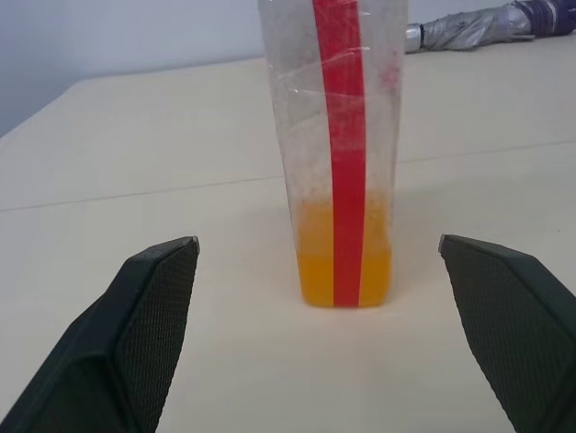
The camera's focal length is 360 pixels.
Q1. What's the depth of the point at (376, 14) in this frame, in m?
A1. 0.11

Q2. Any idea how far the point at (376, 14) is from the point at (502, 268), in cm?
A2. 8

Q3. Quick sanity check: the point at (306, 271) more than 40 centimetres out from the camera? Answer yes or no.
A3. no

